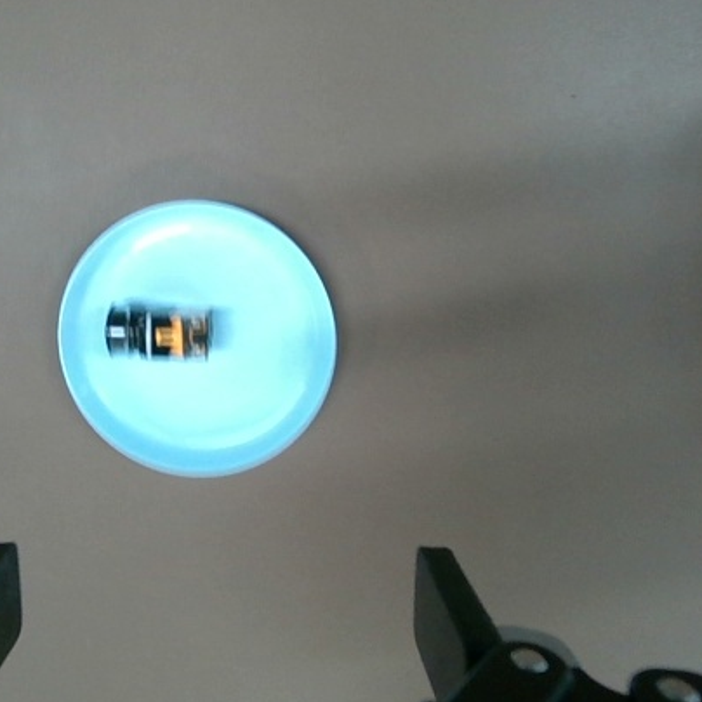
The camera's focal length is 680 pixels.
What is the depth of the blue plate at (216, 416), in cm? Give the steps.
Real size ≈ 18.3 cm
Opposite edges: (59, 337), (334, 337)
Apparent size = 334 - 59 = 275 px
Depth = focal length · real size / apparent size = 680 · 18.3 / 275 = 45.3 cm
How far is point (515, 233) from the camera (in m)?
0.443
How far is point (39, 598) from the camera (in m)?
0.509
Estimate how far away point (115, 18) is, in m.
0.424
